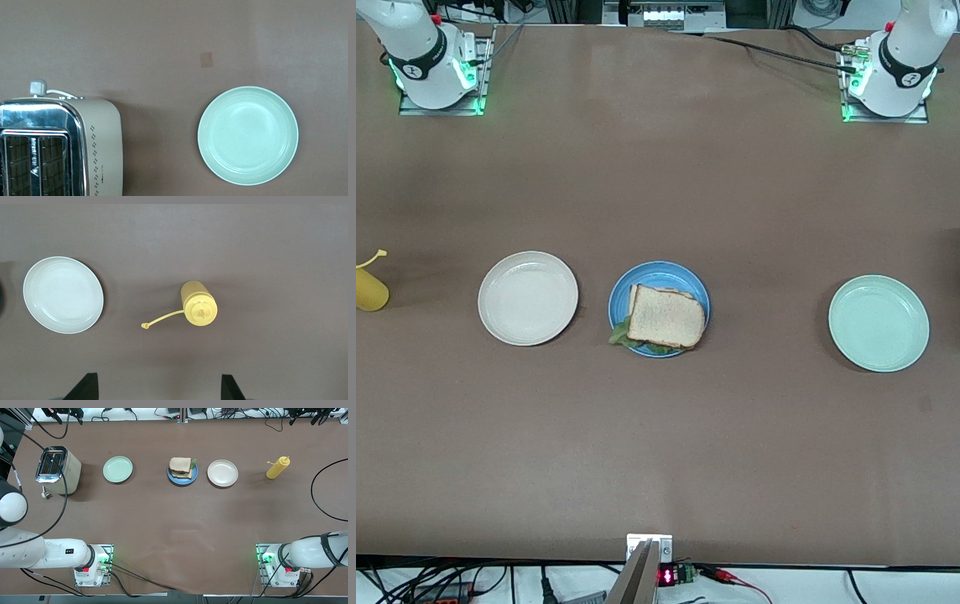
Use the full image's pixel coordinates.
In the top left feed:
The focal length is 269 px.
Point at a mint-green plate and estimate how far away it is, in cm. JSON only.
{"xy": [247, 136], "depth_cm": 54.8}
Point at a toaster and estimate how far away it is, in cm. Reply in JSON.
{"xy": [53, 173], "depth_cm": 41.0}
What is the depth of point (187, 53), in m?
0.546
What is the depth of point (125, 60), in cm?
55.4
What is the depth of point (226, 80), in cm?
54.7
